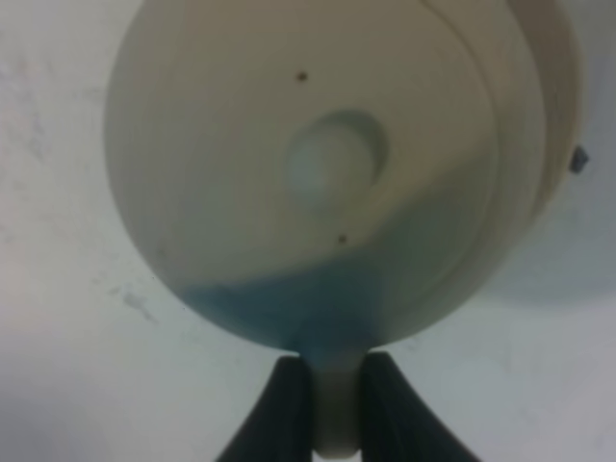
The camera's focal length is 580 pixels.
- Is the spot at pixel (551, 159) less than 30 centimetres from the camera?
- Yes
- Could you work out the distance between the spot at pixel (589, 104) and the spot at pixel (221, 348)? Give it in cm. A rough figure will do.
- 13 centimetres
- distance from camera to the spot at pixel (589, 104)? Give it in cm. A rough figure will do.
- 16 centimetres
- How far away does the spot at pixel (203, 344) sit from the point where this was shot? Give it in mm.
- 188 millimetres
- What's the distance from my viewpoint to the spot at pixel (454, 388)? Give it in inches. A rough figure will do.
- 7 inches
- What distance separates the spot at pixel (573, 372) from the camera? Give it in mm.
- 184 millimetres
